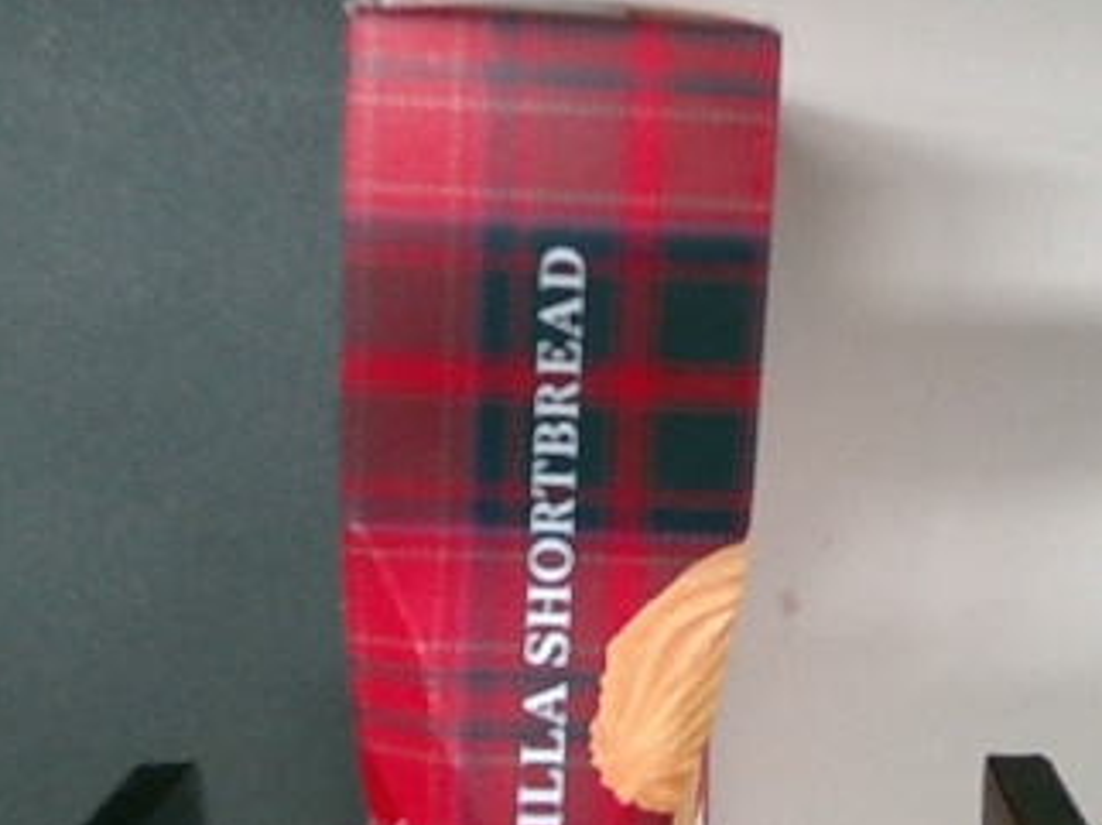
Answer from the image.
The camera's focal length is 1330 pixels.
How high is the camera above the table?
22.6cm
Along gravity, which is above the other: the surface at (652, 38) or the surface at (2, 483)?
the surface at (652, 38)
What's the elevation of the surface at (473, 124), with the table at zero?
10.5cm
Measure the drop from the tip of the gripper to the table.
6.8cm
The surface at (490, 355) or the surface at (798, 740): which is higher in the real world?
the surface at (490, 355)
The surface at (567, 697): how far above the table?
10.8cm
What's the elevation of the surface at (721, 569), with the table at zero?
10.6cm
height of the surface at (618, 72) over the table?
10.5cm
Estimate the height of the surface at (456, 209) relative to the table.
10.6cm
